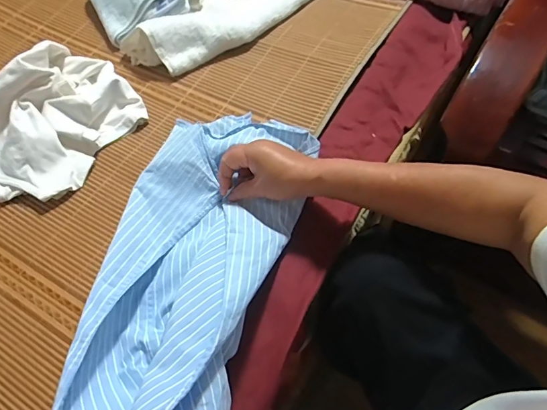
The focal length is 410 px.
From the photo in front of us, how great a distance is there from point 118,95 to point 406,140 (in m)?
0.431

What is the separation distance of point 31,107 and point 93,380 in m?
0.396

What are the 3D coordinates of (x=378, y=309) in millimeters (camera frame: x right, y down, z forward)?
(115, 118, 444)

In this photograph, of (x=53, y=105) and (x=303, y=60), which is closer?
(x=53, y=105)

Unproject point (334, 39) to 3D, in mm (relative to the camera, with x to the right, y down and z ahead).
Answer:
(95, -259, 692)

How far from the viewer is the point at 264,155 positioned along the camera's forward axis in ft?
1.606

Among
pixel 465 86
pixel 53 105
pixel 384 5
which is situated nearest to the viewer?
pixel 465 86

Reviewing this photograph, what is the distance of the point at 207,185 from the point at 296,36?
1.053ft

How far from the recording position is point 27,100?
574 mm

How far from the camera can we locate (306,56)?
672mm

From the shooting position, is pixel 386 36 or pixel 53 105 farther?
pixel 386 36

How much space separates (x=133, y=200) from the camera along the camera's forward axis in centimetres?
51.6

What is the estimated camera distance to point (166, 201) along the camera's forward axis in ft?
1.754

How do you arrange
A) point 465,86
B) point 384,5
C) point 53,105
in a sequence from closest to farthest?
point 465,86 < point 53,105 < point 384,5

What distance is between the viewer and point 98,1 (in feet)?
2.454

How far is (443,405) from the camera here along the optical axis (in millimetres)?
426

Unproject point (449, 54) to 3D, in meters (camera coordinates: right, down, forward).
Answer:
(0.271, -0.229, 0.675)

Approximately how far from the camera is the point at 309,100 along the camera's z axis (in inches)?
24.63

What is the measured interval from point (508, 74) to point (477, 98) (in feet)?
0.171

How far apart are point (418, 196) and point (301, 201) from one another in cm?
14.5

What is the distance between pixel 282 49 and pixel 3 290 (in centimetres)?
53.5

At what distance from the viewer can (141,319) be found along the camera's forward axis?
44.5 centimetres

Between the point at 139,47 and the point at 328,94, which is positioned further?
the point at 139,47
